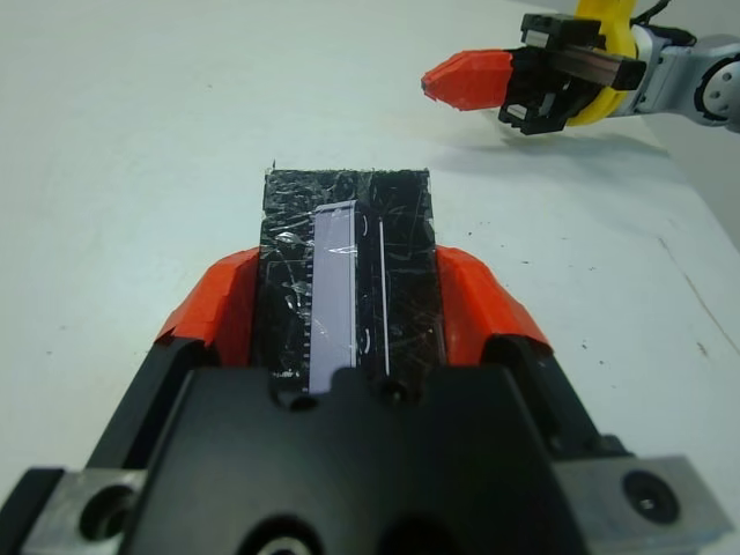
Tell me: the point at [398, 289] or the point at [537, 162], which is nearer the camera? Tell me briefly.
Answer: That would be the point at [398, 289].
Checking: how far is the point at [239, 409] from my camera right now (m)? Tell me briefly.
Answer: 0.053 metres from the camera.
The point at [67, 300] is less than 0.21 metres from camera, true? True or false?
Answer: True
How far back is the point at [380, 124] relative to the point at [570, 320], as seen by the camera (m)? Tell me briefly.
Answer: The point at [380, 124] is farther by 0.088 metres.
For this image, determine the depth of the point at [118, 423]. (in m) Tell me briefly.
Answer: The point at [118, 423] sits about 0.060 metres away.
